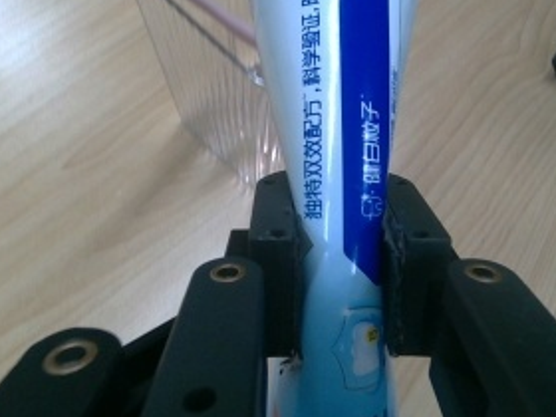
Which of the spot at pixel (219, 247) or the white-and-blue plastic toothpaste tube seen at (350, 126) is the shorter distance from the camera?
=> The white-and-blue plastic toothpaste tube seen at (350, 126).
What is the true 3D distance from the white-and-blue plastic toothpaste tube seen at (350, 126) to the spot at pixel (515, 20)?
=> 0.341 m.
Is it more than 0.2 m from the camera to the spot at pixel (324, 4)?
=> No.
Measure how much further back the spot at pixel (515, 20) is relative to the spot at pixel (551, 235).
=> 0.080 m.
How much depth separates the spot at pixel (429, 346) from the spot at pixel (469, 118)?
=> 0.213 m.
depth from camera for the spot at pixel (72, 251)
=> 0.246 m.
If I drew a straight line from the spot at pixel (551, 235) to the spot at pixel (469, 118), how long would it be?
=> 0.096 m.
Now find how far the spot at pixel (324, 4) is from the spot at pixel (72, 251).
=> 0.213 m.
